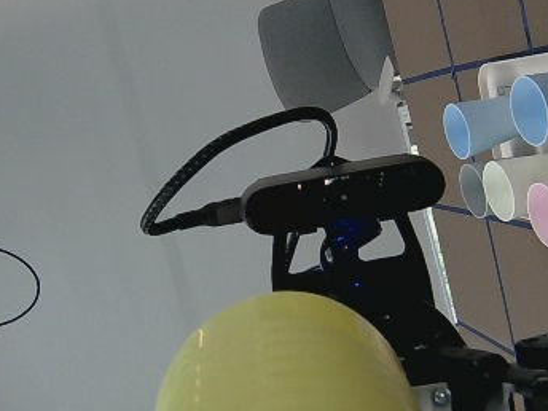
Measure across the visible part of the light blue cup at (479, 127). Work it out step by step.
True size ≈ 6.7 cm
Edges: (472, 101), (486, 149)
Size in the image = √((486 − 472)² + (149 − 101)²) = 50 px
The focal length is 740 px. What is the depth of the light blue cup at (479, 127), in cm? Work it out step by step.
Depth = focal length × true size ÷ size in the image = 740 × 6.7 ÷ 50 = 99.2 cm
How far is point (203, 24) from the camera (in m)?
2.19
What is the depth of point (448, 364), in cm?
25.1
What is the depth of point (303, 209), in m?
0.32
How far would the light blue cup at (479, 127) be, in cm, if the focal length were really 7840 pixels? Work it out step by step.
Depth = focal length × true size ÷ size in the image = 7840 × 6.7 ÷ 50 = 1050.6 cm
